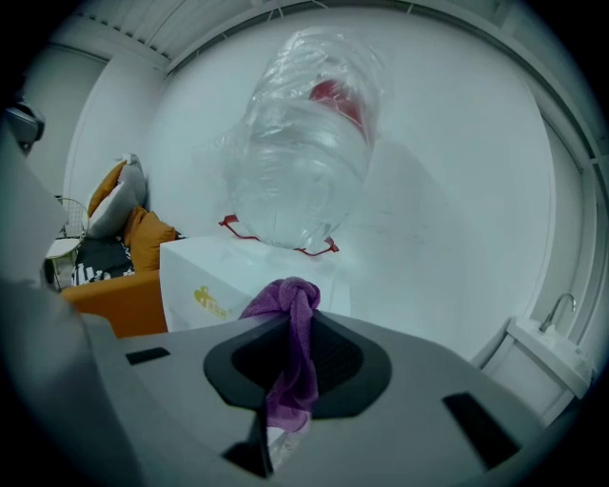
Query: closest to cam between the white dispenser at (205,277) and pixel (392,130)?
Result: the white dispenser at (205,277)
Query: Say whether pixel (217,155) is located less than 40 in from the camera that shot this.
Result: yes
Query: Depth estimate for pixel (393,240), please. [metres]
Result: around 0.421 m
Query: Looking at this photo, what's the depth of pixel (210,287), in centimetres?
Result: around 14.0 cm
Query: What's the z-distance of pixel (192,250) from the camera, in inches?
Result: around 7.0 in
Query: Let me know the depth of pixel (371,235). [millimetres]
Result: around 441 mm
